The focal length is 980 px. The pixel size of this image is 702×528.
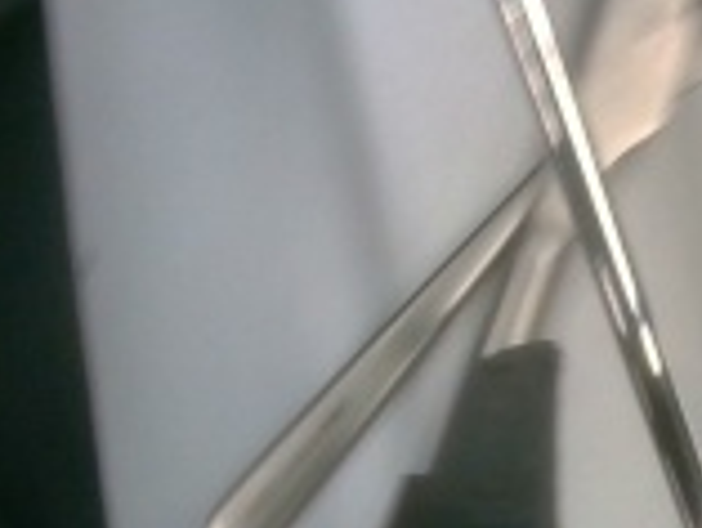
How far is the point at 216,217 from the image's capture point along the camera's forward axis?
0.209 meters

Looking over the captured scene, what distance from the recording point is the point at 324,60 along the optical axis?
214mm

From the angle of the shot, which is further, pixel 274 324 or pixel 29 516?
pixel 29 516

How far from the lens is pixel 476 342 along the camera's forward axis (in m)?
0.201

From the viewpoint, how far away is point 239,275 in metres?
0.207

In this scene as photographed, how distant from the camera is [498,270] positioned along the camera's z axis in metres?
0.202

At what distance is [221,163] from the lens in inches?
8.31

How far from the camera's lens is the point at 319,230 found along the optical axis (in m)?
0.207

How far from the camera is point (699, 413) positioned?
196 millimetres

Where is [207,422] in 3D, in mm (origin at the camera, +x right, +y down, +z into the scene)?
(-27, 32, 202)

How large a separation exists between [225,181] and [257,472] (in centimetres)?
5.9

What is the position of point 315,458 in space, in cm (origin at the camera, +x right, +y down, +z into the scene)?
(-0.6, 3.9, 19.7)

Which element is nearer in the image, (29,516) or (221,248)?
(221,248)

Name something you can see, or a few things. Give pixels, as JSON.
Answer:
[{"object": "chopstick", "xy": [579, 154]}]

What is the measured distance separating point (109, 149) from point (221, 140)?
21mm

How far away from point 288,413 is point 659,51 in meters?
0.111

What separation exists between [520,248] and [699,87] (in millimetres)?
55

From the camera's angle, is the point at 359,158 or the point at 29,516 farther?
the point at 29,516
